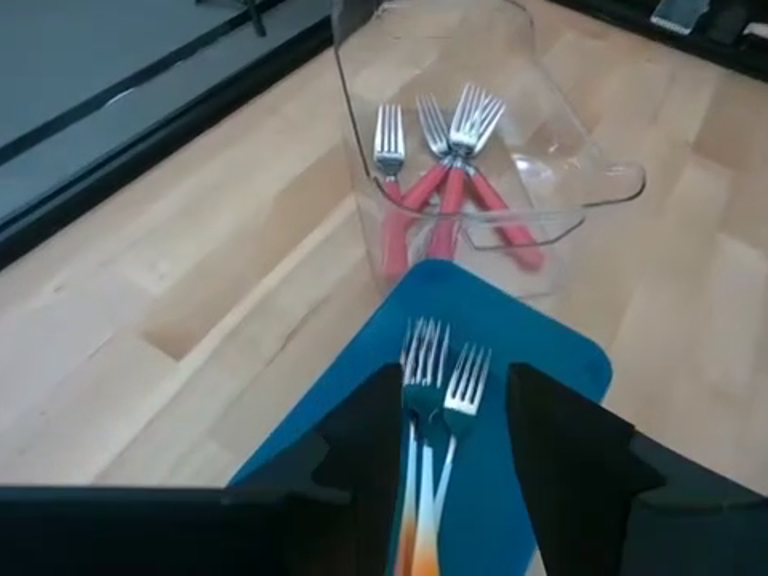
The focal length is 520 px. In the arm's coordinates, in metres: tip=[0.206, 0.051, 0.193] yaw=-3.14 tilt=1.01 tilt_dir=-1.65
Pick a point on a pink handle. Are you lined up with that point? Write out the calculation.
Pink handle: pixel (487, 194)
Spot straight below the gripper: (373, 566)
Error right in the image ≈ 0.081 m
Error up in the image ≈ 0.275 m
Image right, in the arm's axes = (cos(yaw), sin(yaw)) = (cos(-3.14), sin(-3.14)) = (-1.000, -0.002)
Image up, in the arm's axes = (-sin(yaw), cos(yaw)) = (0.002, -1.000)
Move = error right · image right + error up · image up = 0.081 · (-1.000, -0.002) + 0.275 · (0.002, -1.000) = (-0.080, -0.275) m
New position = tip + move = (0.206, 0.051) + (-0.080, -0.275) = (0.126, -0.224) m
Length of the move = √((-0.080)² + (-0.275)²) = 0.286 m
Lined up (within 0.02 m)? 0.286 ≥ 0.02, so no
